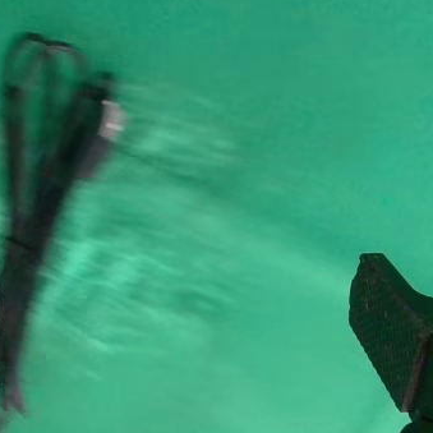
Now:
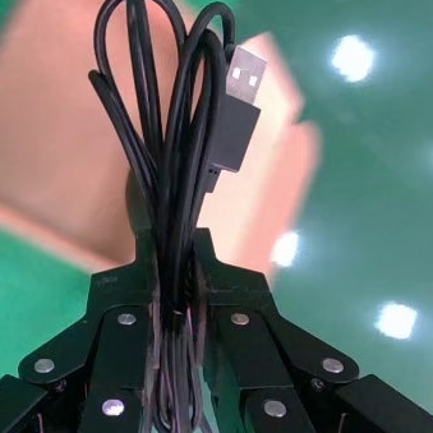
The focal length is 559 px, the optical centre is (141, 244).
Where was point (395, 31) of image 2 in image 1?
out of view
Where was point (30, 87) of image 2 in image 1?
out of view
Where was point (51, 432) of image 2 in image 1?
on the gripper
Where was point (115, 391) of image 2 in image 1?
on the gripper
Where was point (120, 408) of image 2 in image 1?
on the gripper
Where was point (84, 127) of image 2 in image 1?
out of view
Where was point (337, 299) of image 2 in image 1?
out of view
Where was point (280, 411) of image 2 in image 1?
on the gripper
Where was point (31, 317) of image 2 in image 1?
out of view
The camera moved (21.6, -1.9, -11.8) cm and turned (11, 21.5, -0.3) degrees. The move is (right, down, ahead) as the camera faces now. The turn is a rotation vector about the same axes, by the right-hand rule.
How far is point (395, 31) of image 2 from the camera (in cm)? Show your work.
Match in image 1: out of view, so can't triangulate
Estimated depth ≈ 66.9 cm
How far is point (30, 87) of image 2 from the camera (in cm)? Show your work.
Match in image 1: out of view, so can't triangulate
Estimated depth ≈ 43.4 cm
